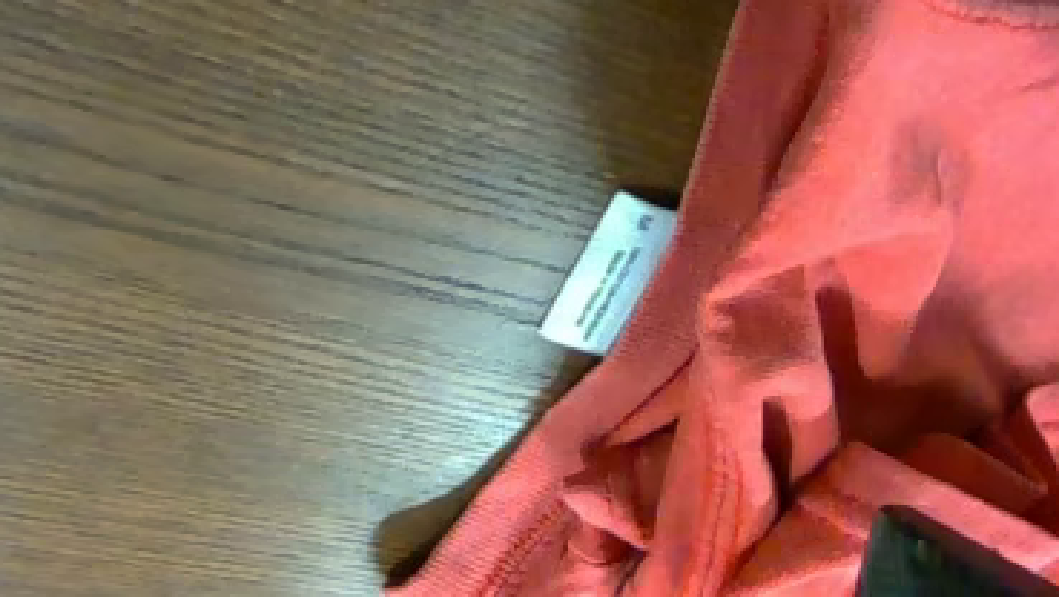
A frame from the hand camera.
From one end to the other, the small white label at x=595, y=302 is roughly 3.3cm.
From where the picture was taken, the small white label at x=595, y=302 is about 18.3cm away.
